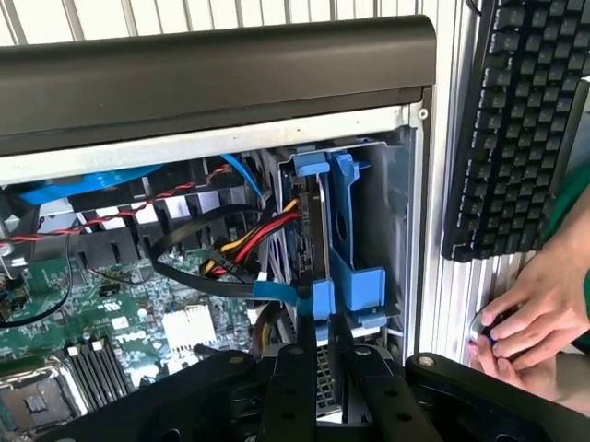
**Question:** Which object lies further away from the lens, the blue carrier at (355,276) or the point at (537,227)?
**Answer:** The point at (537,227) is farther.

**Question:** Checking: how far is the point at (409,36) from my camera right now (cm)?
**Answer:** Roughly 16.0 centimeters.

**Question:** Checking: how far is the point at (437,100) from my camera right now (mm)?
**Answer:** Looks like 355 millimeters.

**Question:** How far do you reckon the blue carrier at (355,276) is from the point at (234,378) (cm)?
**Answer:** About 13.2 centimeters, straight-line.

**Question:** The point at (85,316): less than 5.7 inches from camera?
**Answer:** Nope.

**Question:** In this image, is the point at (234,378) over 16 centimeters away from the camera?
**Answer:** Nope.

